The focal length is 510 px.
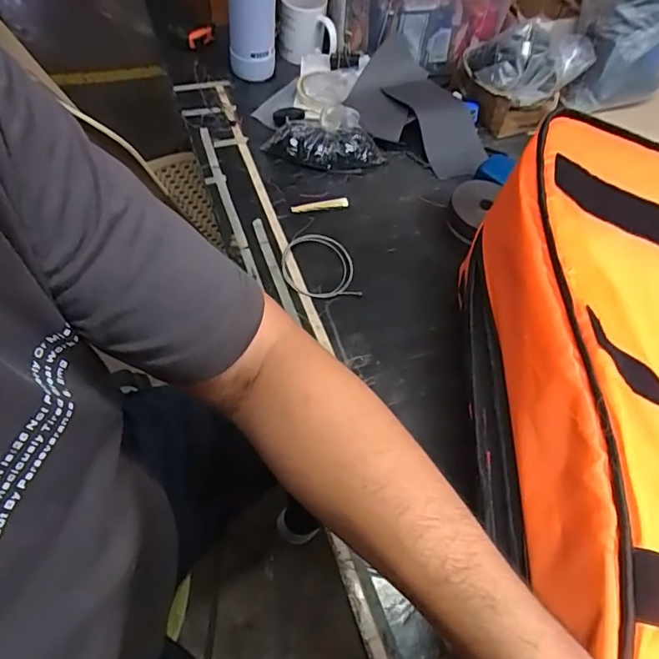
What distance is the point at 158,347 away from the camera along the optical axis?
28.1 centimetres

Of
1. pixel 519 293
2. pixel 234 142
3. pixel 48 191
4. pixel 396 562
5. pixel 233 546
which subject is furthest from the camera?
pixel 233 546

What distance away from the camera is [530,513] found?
378 mm

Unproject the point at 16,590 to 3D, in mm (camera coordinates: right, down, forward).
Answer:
(-165, 137, 268)

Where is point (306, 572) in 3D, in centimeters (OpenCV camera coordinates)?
(-5.1, 54.5, 113.8)

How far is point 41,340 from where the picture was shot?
0.850ft

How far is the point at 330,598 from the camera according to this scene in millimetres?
1114

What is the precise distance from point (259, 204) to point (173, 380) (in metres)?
0.463

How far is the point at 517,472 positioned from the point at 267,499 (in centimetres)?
88.4

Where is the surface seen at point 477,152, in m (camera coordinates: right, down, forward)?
(0.233, -0.279, 0.800)

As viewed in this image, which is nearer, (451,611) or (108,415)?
(451,611)

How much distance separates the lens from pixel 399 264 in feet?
2.274

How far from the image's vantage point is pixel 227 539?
1153mm

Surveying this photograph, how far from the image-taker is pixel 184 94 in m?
0.879

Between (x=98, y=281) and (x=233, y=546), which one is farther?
(x=233, y=546)

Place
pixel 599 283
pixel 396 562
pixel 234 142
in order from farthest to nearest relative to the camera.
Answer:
pixel 234 142
pixel 599 283
pixel 396 562

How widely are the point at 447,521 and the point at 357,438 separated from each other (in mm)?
65

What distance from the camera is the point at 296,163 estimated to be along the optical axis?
0.765m

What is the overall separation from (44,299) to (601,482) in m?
0.333

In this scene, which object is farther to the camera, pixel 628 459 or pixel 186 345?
pixel 628 459

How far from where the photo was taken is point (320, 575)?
3.720 ft

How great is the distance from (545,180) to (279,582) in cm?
101.9

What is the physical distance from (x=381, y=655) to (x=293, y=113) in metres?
0.743
